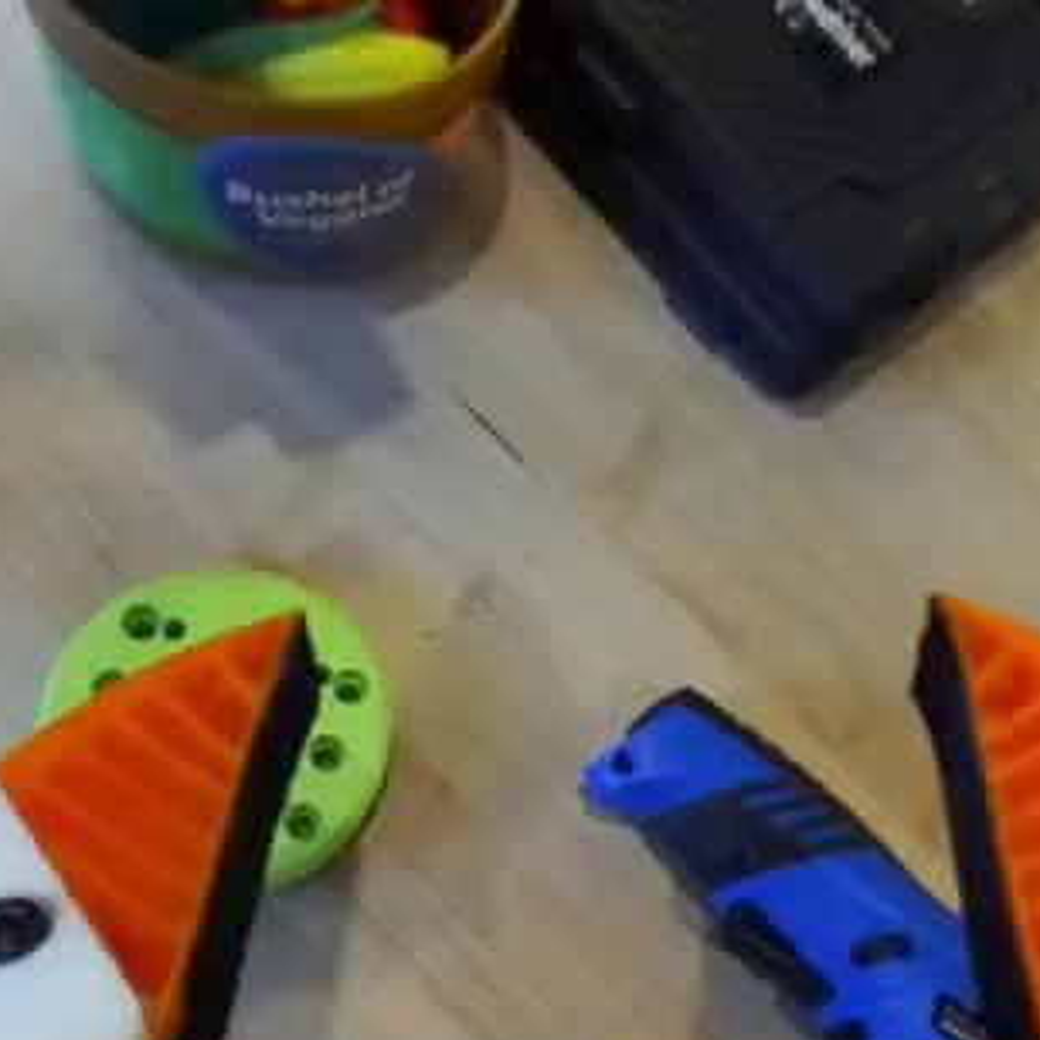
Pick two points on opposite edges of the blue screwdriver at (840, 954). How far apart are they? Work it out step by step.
Real span: about 4.9 cm
Edge pixels: (789, 1008), (914, 878)
Span in pixels = sqrt((914 - 789)^2 + (1008 - 878)^2) = 180 px
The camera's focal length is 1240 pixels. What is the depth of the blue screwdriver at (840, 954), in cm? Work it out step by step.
Depth = focal length * real span / span in pixels = 1240 * 4.9 / 180 = 33.8 cm
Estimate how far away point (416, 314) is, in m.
0.405
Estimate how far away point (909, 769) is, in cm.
39.2
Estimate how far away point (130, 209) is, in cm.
36.2
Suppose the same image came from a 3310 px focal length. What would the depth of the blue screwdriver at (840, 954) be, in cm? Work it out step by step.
Depth = focal length * real span / span in pixels = 3310 * 4.9 / 180 = 90.1 cm
